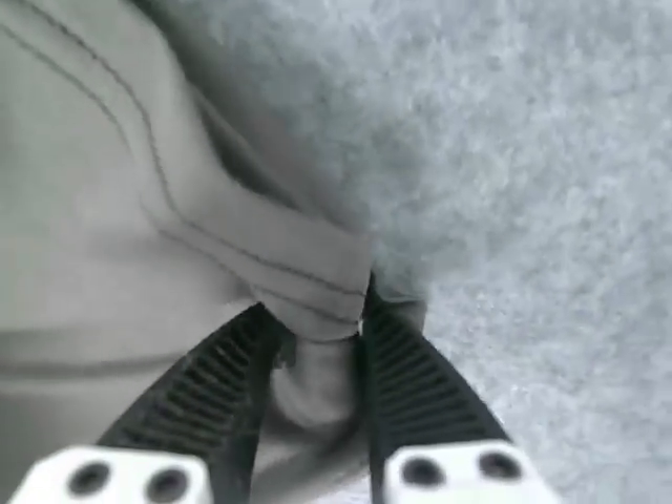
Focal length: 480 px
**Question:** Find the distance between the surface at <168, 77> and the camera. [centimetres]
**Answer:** 9.9 cm.

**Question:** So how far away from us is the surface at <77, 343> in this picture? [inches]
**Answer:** 5.3 in.

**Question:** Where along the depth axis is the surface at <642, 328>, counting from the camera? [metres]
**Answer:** 0.119 m.

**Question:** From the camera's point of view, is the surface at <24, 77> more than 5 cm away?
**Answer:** Yes.

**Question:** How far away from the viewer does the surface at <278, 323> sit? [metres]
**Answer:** 0.118 m.

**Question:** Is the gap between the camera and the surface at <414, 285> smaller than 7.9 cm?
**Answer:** No.

